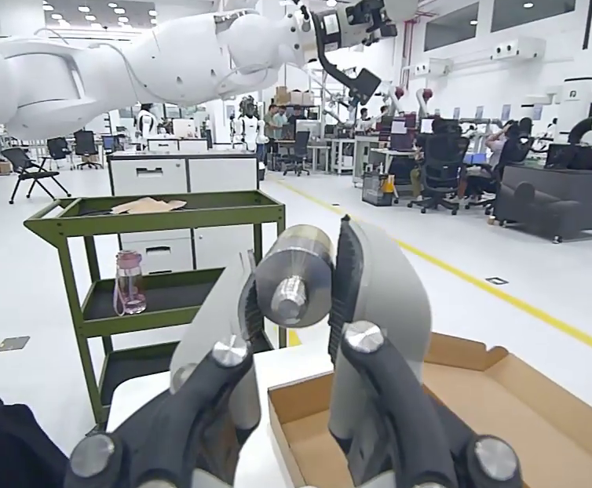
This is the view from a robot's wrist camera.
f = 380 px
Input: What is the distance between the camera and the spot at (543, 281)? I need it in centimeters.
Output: 237.8 centimeters
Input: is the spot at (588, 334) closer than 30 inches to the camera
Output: no
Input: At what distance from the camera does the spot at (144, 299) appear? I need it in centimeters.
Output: 130.3 centimeters
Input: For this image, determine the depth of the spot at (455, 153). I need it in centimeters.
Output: 430.8 centimeters
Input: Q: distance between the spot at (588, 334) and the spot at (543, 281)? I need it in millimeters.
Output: 683 millimeters
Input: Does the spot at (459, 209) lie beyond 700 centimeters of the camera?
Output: no
